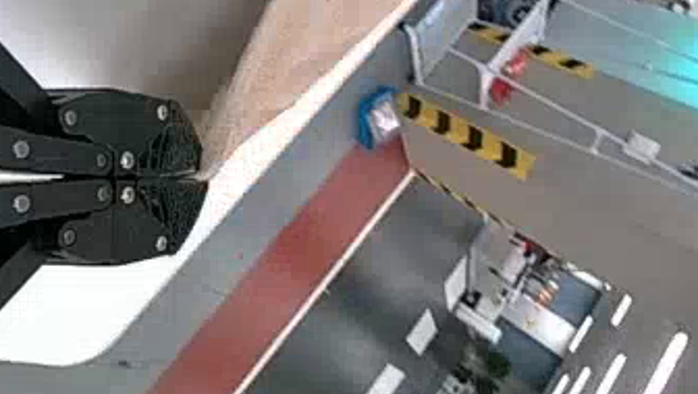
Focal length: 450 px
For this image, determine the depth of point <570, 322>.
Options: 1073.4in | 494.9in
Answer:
494.9in
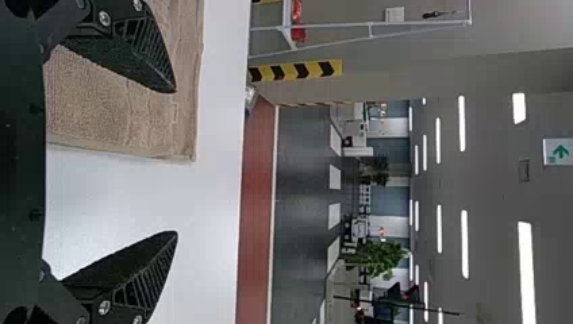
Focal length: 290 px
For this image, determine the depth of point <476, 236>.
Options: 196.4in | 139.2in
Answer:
196.4in
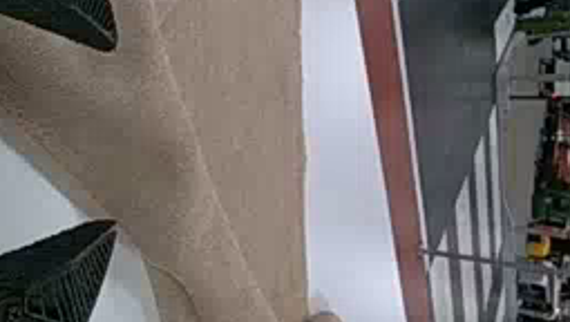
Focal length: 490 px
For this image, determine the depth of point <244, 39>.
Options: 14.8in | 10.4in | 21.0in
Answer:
14.8in
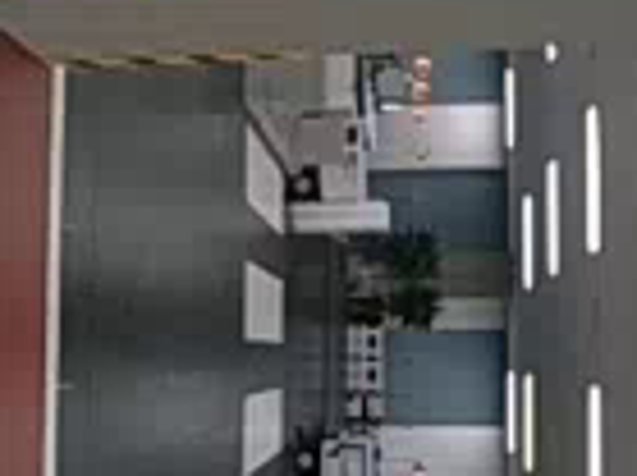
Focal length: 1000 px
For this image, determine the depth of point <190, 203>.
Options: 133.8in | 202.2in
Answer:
202.2in
